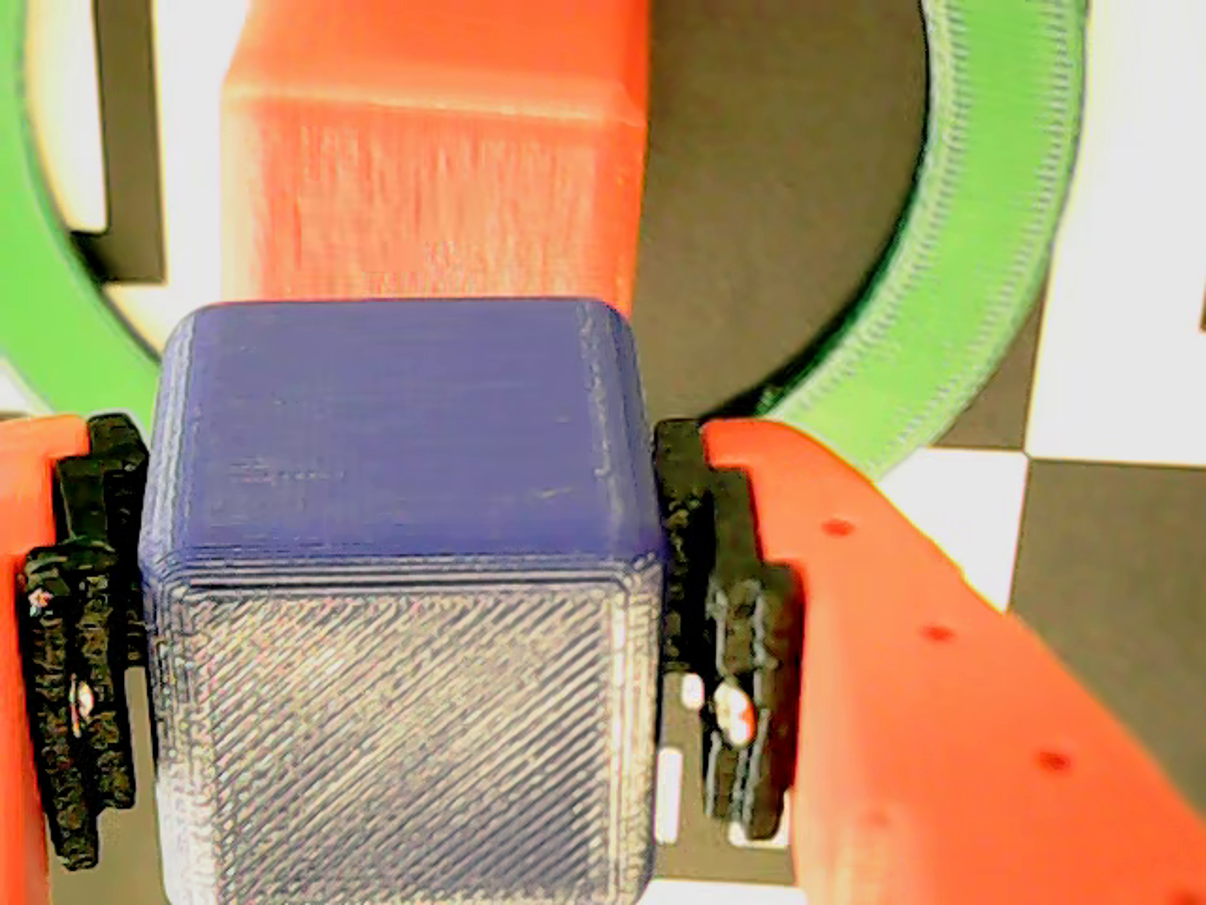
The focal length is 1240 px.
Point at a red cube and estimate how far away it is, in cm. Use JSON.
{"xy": [436, 151], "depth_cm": 8.5}
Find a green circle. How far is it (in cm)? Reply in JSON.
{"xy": [980, 246], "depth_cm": 9.8}
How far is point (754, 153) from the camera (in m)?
0.10
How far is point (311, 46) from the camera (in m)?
0.09
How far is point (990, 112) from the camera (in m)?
0.09
